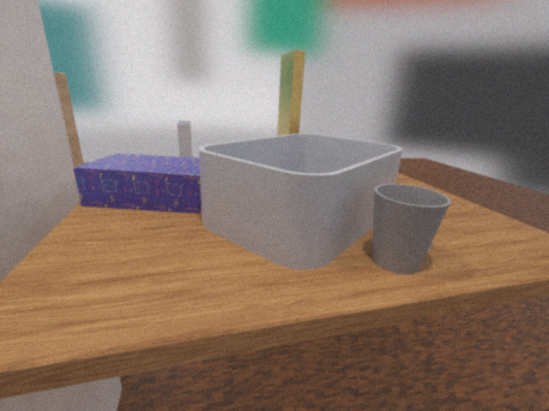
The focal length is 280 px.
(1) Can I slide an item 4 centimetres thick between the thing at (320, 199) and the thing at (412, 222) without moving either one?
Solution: No.
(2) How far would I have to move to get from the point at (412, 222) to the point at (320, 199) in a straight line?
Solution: 10 centimetres.
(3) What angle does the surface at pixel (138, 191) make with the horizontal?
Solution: 90 deg.
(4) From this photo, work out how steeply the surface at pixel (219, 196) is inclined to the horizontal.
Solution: 90 deg.
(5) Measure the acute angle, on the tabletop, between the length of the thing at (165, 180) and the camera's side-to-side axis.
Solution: 3 deg.
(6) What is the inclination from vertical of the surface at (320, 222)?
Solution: 0 deg.
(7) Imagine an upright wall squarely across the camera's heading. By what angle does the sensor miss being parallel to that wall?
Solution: 21 deg.
